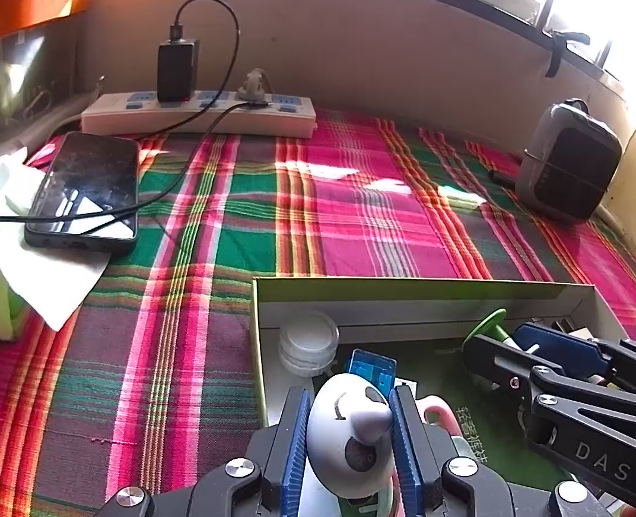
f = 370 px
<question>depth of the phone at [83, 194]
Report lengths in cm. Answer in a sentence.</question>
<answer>In this image, the depth of the phone at [83, 194] is roughly 20.7 cm.</answer>
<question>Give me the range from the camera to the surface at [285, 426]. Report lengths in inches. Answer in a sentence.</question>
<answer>In this image, the depth of the surface at [285, 426] is roughly 3.7 in.</answer>
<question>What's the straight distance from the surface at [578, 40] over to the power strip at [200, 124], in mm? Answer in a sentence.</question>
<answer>As the crow flies, the surface at [578, 40] to the power strip at [200, 124] is 556 mm.</answer>
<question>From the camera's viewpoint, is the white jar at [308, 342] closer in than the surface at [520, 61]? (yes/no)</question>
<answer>yes</answer>
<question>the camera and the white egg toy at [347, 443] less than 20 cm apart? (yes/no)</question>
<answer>yes</answer>
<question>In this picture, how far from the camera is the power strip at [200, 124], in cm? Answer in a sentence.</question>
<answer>In camera coordinates, the power strip at [200, 124] has a depth of 34.0 cm.</answer>
